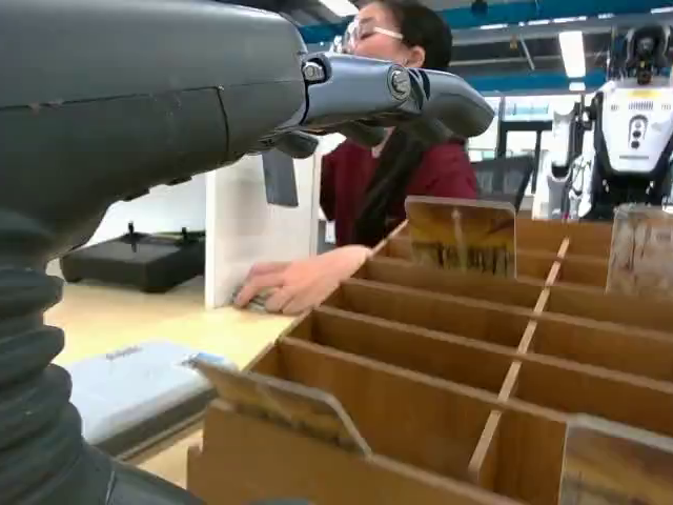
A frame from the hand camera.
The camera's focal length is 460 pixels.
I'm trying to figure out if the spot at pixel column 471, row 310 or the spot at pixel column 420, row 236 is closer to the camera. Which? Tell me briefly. Going with the spot at pixel column 471, row 310.
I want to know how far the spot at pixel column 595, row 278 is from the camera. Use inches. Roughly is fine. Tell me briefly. Its depth is about 8 in.
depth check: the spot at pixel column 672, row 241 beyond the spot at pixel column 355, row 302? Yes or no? No.
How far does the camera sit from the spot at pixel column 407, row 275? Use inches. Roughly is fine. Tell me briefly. Approximately 9 in.
